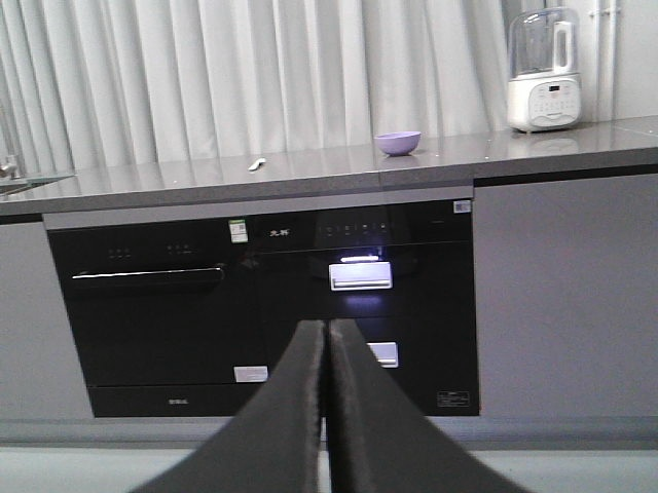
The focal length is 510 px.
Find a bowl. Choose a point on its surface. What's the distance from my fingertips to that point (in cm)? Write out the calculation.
Where the fingertips would meet: pixel (327, 357), depth ≈ 12.0 cm
Bowl: pixel (401, 143), depth ≈ 142.7 cm
Forward = object depth − fingertip depth = 142.7 − 12.0 = 130.7 cm
Right of the fingertips ≈ 20.9 cm
Down from the fingertips ≈ -27.4 cm
Distance = √(forward² + right² + down²) = √(130.7² + 20.9² + (-27.4)²) = 135.2 cm
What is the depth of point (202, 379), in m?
1.524
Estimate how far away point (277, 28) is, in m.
1.792
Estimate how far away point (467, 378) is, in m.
1.398
